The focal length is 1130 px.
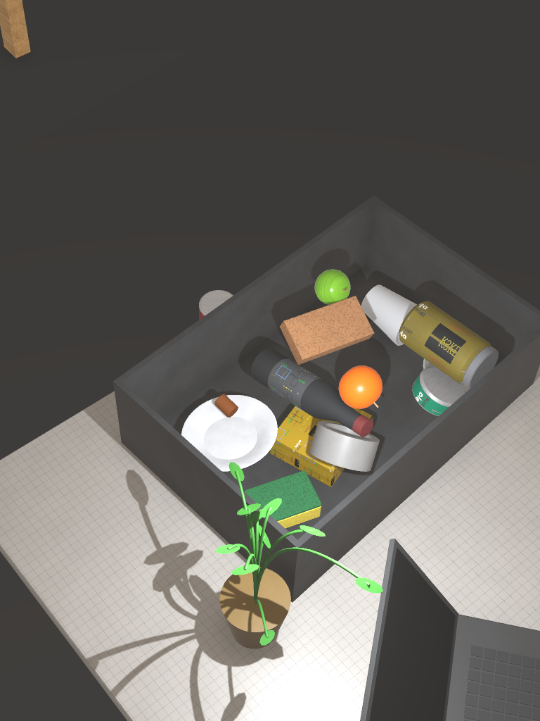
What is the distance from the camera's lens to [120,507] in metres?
1.805

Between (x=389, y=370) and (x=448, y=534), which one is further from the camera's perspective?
(x=389, y=370)

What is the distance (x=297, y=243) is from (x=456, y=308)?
4.439ft

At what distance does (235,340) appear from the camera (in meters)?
1.939

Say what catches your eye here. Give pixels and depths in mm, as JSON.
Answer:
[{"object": "box", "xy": [326, 329], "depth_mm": 1865}, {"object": "cylinder", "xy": [226, 405], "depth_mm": 1863}]

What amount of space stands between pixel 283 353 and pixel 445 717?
69.3cm

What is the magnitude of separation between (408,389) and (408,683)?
0.586 m

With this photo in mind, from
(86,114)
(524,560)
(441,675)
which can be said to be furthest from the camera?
(86,114)

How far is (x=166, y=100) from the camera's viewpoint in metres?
3.686

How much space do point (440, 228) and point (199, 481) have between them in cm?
185.1

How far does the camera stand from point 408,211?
3.404 meters

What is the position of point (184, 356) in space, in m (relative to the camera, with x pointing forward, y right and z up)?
(1.842, -0.139, 0.006)

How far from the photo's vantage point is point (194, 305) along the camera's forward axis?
10.346 ft

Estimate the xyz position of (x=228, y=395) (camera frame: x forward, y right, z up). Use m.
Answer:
(1.895, -0.069, -0.058)

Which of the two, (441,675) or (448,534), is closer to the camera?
(441,675)

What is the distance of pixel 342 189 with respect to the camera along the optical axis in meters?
3.455

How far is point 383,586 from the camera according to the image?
152.1 cm

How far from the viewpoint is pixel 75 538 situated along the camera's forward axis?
1768mm
